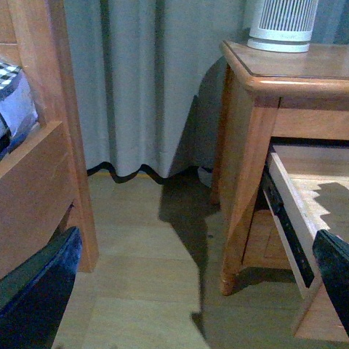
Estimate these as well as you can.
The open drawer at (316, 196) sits 32.8 centimeters from the gripper's fingertips.
